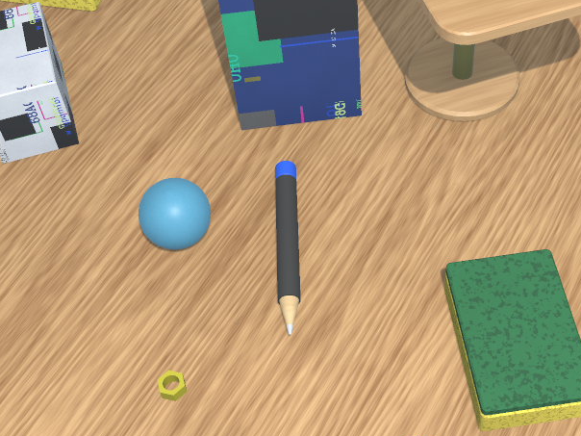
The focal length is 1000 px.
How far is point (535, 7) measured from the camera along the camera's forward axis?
0.48 meters

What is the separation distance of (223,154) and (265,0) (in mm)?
108

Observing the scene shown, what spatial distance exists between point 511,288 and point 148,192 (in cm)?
20.0

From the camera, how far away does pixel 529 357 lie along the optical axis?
481 millimetres

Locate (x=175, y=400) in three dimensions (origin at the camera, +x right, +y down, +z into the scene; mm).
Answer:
(-58, 92, 509)

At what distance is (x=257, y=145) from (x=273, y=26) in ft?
0.28

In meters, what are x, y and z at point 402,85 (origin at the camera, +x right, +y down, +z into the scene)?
(0.071, -0.084, 0.631)

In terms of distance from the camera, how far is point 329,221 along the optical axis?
0.57 m

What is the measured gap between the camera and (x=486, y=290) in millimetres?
506

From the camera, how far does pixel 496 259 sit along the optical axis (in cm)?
51.7

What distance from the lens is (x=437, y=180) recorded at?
0.58 metres

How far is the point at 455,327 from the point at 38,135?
0.28 meters

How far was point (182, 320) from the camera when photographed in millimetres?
538

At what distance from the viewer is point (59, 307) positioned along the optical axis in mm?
550

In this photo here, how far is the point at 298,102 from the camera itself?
1.977ft

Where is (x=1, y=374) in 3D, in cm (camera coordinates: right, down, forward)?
(-15.1, 8.2, 52.8)

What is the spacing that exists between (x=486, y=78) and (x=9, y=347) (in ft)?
1.06
